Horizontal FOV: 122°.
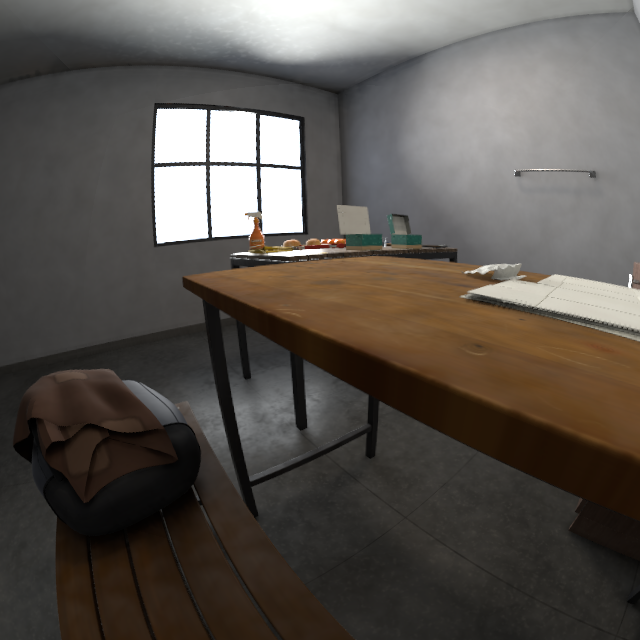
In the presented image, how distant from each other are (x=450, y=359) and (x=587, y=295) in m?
0.310

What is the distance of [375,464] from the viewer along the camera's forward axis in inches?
40.85

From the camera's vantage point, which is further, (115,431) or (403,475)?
(403,475)

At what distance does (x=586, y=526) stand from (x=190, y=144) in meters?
3.584

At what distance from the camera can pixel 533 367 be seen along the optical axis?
0.423ft

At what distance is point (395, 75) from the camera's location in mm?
2308

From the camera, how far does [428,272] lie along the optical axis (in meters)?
0.509

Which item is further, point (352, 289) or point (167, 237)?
point (167, 237)

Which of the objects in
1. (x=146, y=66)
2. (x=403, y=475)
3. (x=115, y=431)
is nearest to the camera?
(x=115, y=431)

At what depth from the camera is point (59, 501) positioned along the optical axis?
231mm

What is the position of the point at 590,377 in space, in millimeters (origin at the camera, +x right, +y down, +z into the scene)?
(139, 30, 109)

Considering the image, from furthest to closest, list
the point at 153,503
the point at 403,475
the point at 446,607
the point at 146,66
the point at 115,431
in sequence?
the point at 146,66 > the point at 403,475 > the point at 446,607 > the point at 115,431 > the point at 153,503

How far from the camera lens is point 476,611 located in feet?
1.363

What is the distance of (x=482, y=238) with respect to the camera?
2128 mm

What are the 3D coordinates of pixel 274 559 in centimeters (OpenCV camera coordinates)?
(-5.7, 29.8, 28.9)

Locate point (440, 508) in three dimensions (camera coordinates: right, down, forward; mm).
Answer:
(390, 609, 789)

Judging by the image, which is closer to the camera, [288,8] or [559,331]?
[559,331]

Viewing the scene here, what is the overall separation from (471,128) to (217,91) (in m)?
2.391

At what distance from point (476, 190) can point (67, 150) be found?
3.475 metres

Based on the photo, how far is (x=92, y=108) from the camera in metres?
1.644

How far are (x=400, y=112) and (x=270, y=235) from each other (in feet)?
6.105

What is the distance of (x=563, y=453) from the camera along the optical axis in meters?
0.078

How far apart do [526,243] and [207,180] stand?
2.786 m
